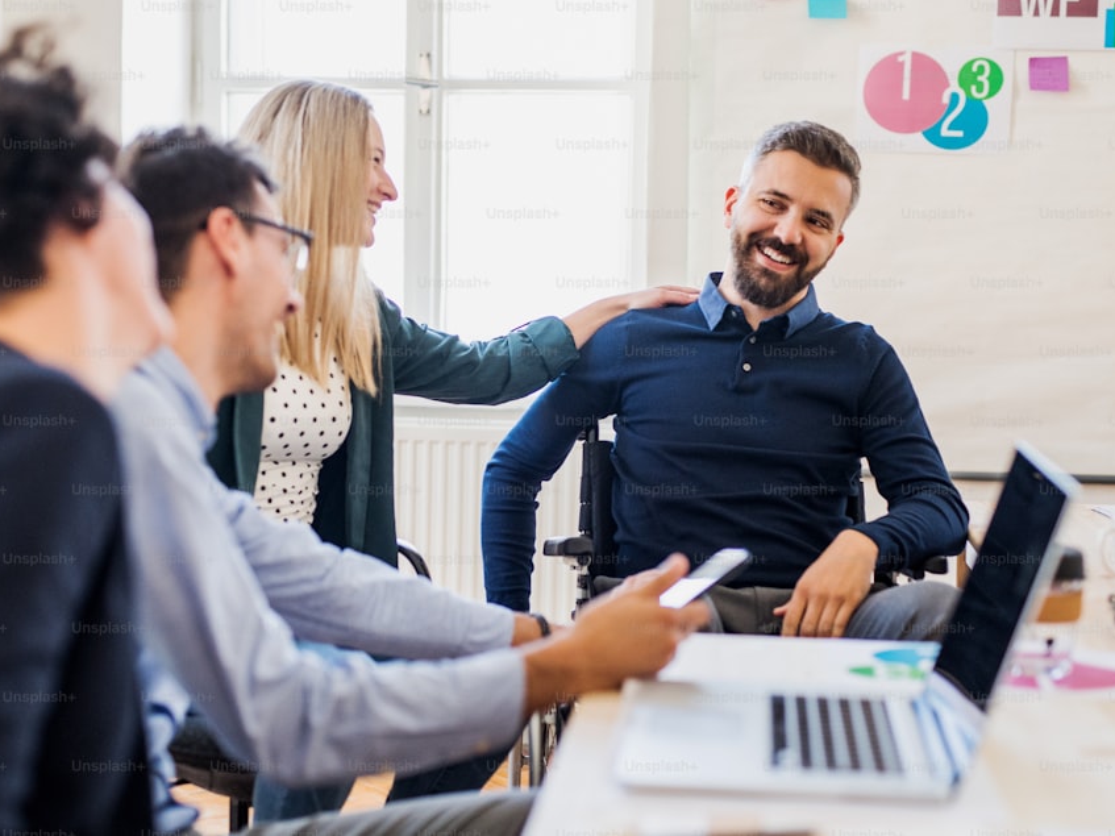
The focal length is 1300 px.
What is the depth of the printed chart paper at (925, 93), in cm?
326.2
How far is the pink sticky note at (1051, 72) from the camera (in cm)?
323.6
